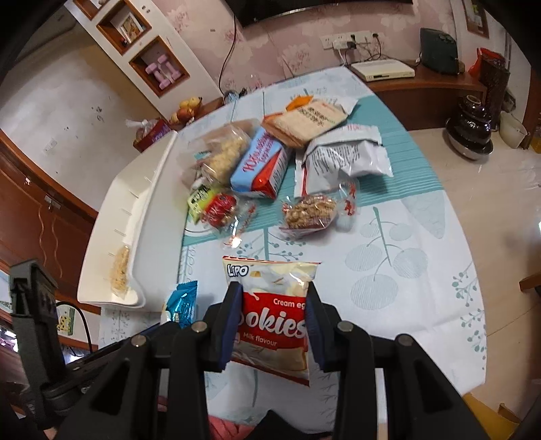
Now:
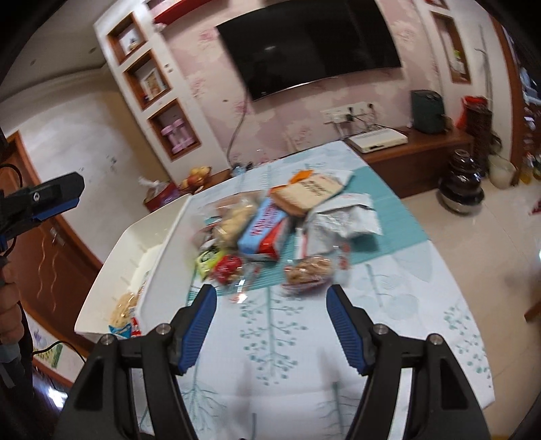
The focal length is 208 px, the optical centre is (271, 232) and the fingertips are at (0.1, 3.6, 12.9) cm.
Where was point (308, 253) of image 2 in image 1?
[309, 190]
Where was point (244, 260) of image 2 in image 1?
[238, 198]
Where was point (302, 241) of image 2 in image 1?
[302, 175]
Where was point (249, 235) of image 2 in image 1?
[242, 171]
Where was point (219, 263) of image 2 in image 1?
[211, 204]
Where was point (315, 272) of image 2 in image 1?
[316, 215]
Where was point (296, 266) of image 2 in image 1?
[295, 207]
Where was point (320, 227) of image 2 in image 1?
[322, 162]
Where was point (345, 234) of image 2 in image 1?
[350, 171]
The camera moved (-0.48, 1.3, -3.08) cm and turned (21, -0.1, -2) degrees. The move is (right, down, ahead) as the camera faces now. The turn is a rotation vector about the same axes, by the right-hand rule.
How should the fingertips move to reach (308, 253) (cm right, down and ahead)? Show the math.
Same point in image 1: (309, 190)
Lens distortion: small
Without the rotation = (309, 190) rotated by (-21, 0.1, 2) degrees = (309, 268)
Disparity in y = 268 − 253 = 15 px
Pixels from centre = 268 − 232 = 36 px
Depth = (focal length × move down − pixels from centre × move ahead) ÷ disparity = (208 × 1.3 − 36 × (-3.08)) ÷ 15 = (270.4 − (-110.88)) ÷ 15 = 381.28 ÷ 15 = 25.4 cm
Right of the camera = (x − centre x) × depth ÷ focal length = (308 − 271) × 25.4 ÷ 208 = 4.5 cm
Down from the camera = (y − centre y) × depth ÷ focal length = (253 − 232) × 25.4 ÷ 208 = 2.6 cm
From the fingertips = (right, down, depth) − fingertips = (4.5, 2.6, 25.4) − (0.1, 3.6, 12.9) = (4.4, -1.0, 12.5) cm
Between the fingers? no
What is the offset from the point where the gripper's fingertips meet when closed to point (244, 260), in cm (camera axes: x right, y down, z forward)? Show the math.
Same point in image 1: (238, 198)
Lens distortion: small
Without the rotation = (238, 198) rotated by (-21, 0.1, 2) degrees = (238, 274)
Disparity in y = 274 − 260 = 14 px
Pixels from centre = 274 − 232 = 42 px
Depth = (focal length × move down − pixels from centre × move ahead) ÷ disparity = (208 × 1.3 − 42 × (-3.08)) ÷ 14 = (270.4 − (-129.36)) ÷ 14 = 399.76 ÷ 14 = 28.6 cm
Right of the camera = (x − centre x) × depth ÷ focal length = (244 − 271) × 28.6 ÷ 208 = -3.7 cm
Down from the camera = (y − centre y) × depth ÷ focal length = (260 − 232) × 28.6 ÷ 208 = 3.9 cm
From the fingertips = (right, down, depth) − fingertips = (-3.7, 3.9, 28.6) − (0.1, 3.6, 12.9) = (-3.8, 0.3, 15.7) cm
Between the fingers? no
